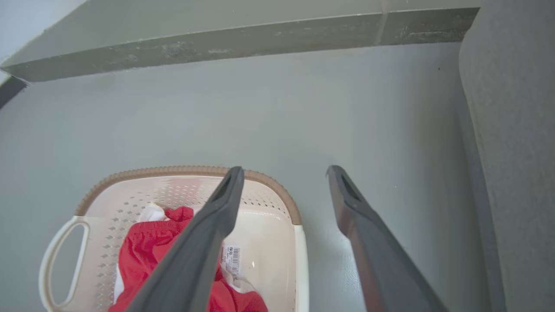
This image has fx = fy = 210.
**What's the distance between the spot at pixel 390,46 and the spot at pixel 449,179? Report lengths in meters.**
0.274 meters

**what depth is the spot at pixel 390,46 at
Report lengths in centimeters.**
41.6 centimeters

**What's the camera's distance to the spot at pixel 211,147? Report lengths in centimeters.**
41.2 centimeters

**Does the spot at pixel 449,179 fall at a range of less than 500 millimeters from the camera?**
Yes

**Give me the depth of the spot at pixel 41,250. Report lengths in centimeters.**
40.2 centimeters

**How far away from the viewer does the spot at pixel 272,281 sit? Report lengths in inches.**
11.8 inches

